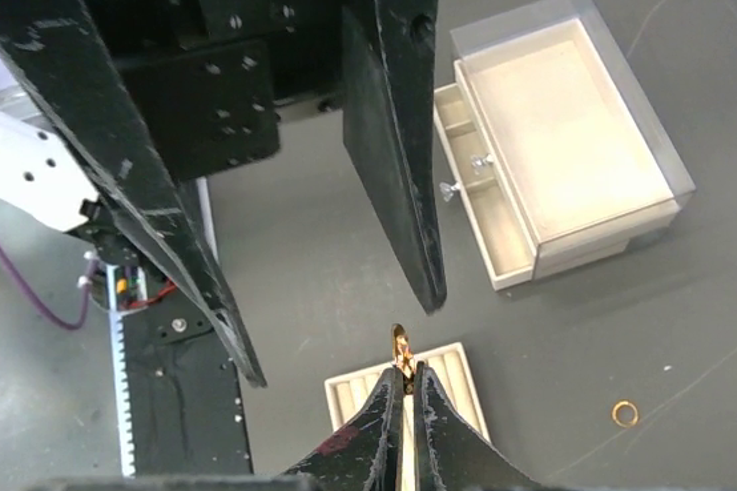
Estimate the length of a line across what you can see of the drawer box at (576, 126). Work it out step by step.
Actual size ~ 19.5 cm
Edge pixels: (453, 173), (645, 100)
Size in the image = sqrt((645 - 453)**2 + (173 - 100)**2) = 205 px
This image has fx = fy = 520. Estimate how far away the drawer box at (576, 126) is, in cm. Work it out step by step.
Depth = focal length * actual size / size in the image = 520 * 19.5 / 205 = 49.5 cm
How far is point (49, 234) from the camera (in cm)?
60.4
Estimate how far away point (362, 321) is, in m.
0.53
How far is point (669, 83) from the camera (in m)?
0.56
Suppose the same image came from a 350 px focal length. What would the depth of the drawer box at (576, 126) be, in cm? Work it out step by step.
Depth = focal length * actual size / size in the image = 350 * 19.5 / 205 = 33.3 cm
